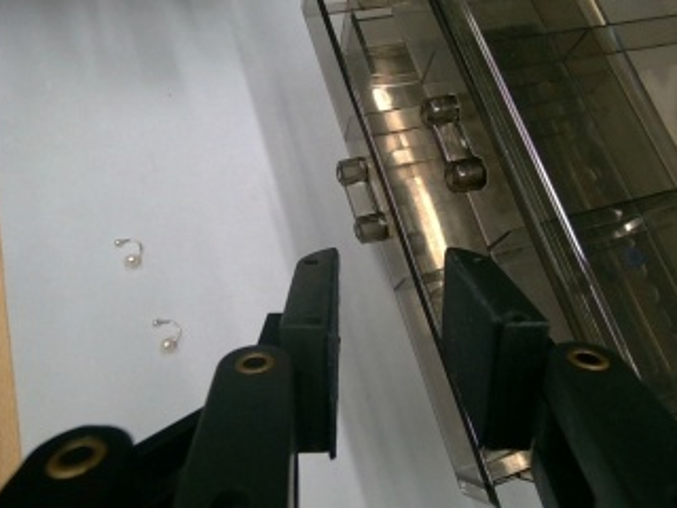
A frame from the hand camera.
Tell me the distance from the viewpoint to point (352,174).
17.8 centimeters
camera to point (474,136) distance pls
14.9 centimeters
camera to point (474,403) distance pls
8.1 centimeters
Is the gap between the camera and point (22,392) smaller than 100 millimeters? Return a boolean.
False
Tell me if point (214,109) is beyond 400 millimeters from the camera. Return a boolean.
False
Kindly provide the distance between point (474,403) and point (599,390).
2.4 centimeters
